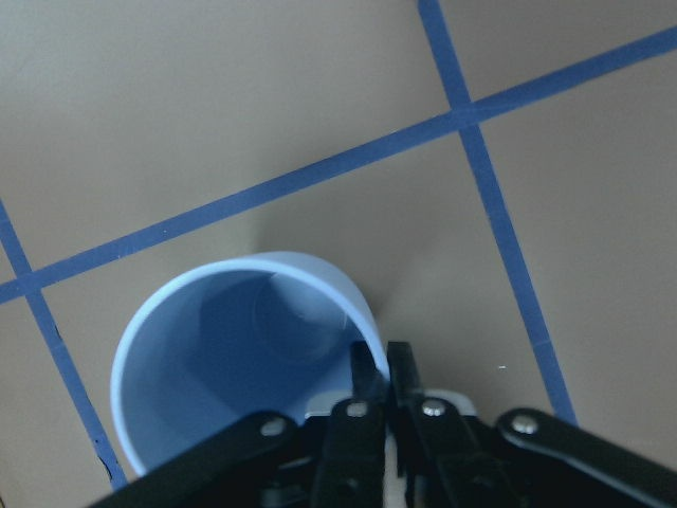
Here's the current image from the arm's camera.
How far off is point (646, 382) from whoever took this picture (millimeters)? 251 mm
Give the depth of point (243, 86) relative to the camera. Use millimeters. 241 mm
How far is point (243, 86) from point (646, 382) (millimeters)? 250 mm
Quick one: depth of point (102, 400) (millimeters)? 273 mm
Work out how far point (135, 118) is from the camera's viewpoint. Use millimeters. 247 mm
does point (42, 261) exceed 200 mm in distance from the camera yes
